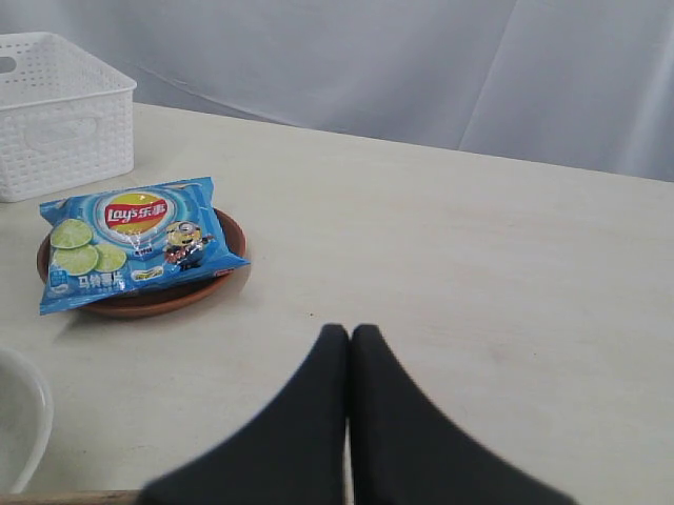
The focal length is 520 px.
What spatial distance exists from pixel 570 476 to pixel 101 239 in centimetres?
33.7

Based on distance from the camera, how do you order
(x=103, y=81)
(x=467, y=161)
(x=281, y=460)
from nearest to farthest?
(x=281, y=460)
(x=103, y=81)
(x=467, y=161)

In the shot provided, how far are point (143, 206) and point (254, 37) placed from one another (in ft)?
1.942

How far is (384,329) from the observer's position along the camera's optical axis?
0.391 metres

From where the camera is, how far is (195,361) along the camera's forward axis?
0.346 m

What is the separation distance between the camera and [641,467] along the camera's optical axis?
0.317m

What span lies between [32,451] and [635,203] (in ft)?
2.083

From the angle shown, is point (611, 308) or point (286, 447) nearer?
point (286, 447)

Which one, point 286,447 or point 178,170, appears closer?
point 286,447

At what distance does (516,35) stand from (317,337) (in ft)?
1.955

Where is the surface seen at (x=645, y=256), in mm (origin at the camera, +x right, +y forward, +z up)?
(306, 520, -22)

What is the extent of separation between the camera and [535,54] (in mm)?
764

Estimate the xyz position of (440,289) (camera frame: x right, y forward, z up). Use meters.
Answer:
(0.088, 0.439, -0.047)

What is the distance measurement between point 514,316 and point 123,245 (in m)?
0.304

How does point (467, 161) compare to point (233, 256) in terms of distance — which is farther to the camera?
point (467, 161)

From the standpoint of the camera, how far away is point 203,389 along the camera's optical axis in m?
0.329

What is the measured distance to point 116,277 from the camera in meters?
0.352

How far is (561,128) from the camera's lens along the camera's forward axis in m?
0.808

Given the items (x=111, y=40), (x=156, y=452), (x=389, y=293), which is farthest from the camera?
(x=111, y=40)

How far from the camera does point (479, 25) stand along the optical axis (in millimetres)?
772

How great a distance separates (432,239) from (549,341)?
14.6 centimetres

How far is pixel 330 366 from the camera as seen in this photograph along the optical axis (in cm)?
9.7

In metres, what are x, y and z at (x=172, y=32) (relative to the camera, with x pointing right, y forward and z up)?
(-0.288, 0.915, 0.354)
